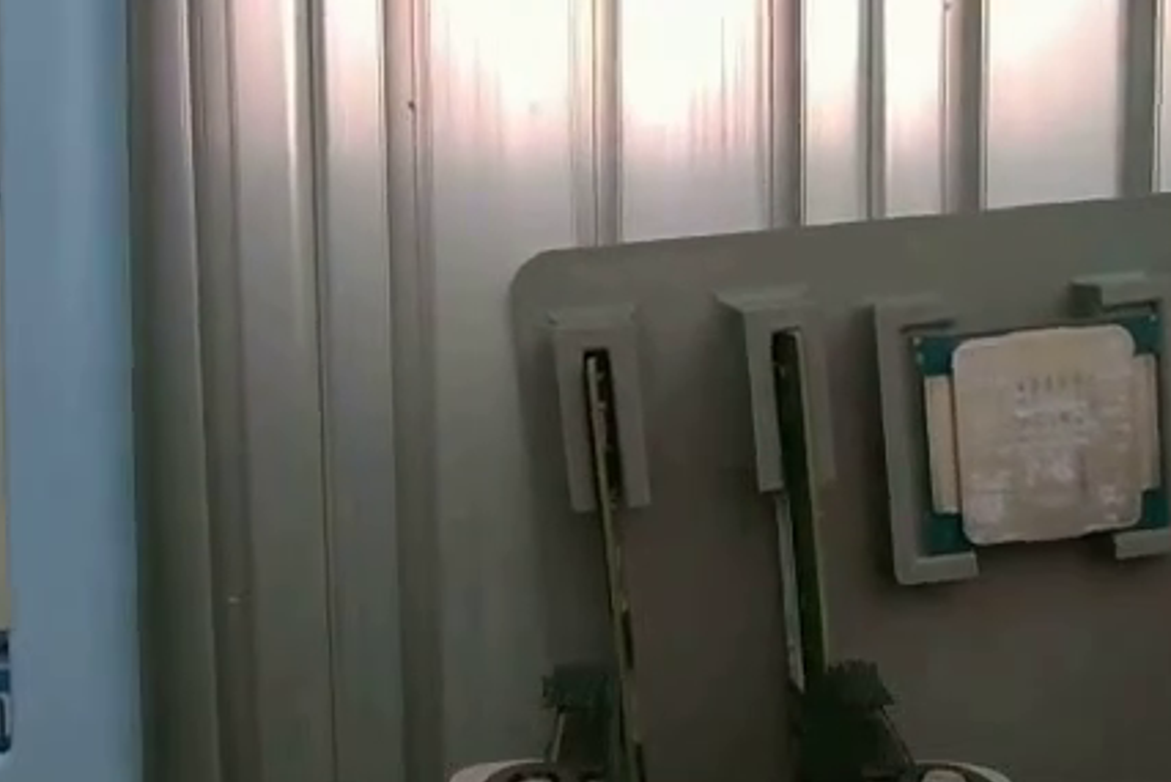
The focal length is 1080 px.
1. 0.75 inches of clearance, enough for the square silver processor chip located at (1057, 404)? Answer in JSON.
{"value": false}
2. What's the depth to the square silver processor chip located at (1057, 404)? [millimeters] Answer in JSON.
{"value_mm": 219}
